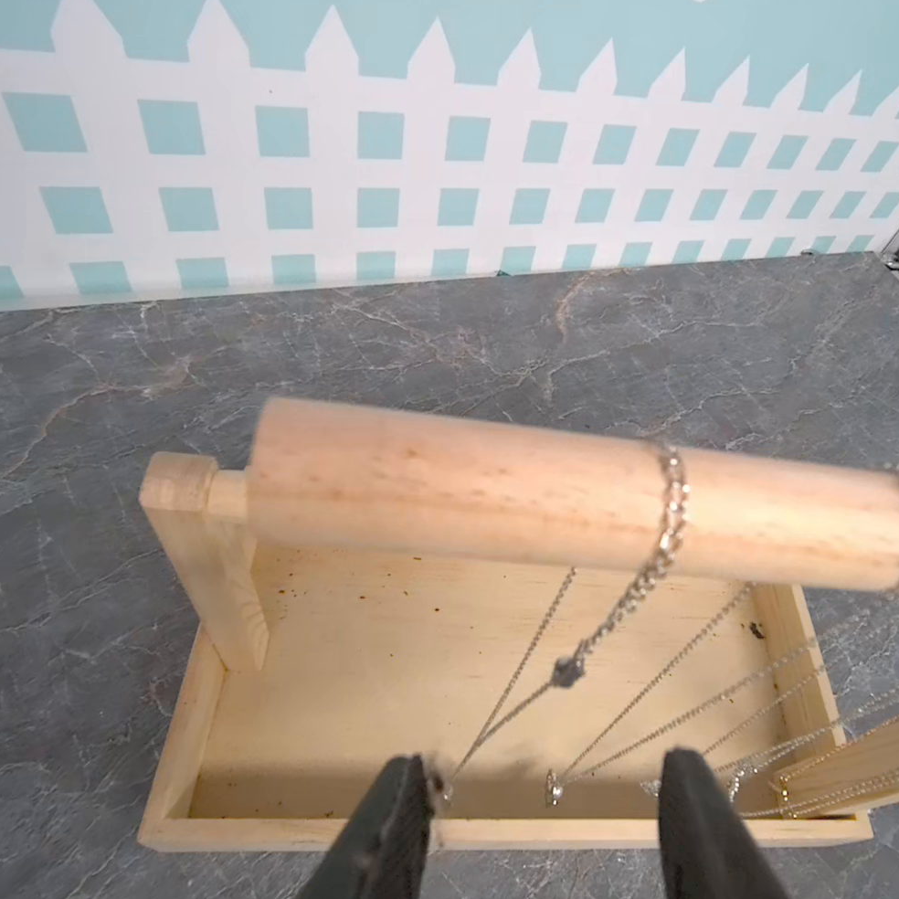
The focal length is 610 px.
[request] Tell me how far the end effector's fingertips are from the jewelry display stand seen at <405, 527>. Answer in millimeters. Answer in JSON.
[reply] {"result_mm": 48}
